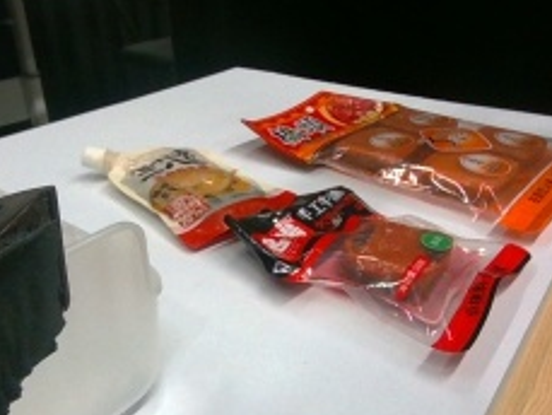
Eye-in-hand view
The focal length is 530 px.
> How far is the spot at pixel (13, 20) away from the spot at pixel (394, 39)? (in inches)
49.6
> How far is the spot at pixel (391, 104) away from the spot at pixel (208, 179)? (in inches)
8.9
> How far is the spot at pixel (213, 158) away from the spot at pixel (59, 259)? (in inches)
15.0
